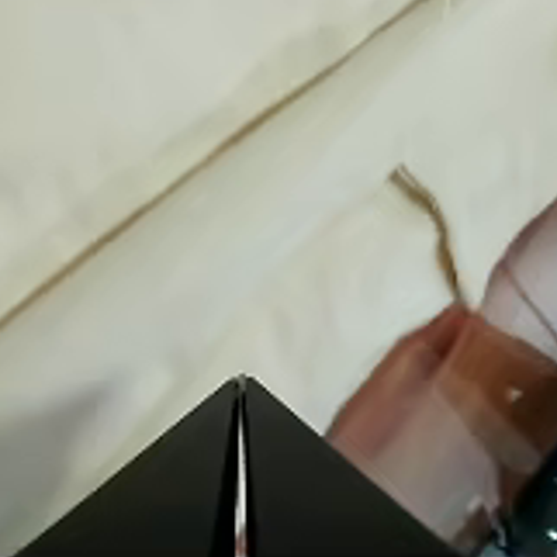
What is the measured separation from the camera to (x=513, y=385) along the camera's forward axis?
1.554 feet

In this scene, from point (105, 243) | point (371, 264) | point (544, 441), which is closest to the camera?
point (105, 243)

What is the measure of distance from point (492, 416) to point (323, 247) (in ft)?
0.632

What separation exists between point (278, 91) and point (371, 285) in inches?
4.13

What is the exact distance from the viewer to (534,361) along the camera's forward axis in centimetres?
48.5

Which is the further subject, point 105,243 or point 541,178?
point 541,178

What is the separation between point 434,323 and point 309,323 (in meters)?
0.091

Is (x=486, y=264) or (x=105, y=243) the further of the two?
(x=486, y=264)

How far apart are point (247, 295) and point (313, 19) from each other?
0.099 meters

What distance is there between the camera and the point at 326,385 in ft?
1.145

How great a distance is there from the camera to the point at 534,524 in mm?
511

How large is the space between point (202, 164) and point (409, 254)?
0.134 metres

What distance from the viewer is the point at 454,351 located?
419 mm

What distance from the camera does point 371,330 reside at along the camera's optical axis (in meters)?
0.363

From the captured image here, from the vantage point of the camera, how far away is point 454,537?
1.531 feet

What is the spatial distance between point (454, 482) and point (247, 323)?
20.3cm

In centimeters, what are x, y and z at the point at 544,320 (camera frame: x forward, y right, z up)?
(48.2, 15.2, -2.4)

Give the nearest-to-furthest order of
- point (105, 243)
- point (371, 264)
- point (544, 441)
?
point (105, 243), point (371, 264), point (544, 441)

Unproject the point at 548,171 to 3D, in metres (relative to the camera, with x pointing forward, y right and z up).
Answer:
(0.436, 0.139, 0.055)

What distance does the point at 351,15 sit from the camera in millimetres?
301

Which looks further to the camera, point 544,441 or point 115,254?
point 544,441

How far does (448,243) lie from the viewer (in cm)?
38.8

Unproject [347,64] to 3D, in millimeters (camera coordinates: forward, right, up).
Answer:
(305, 25, 78)
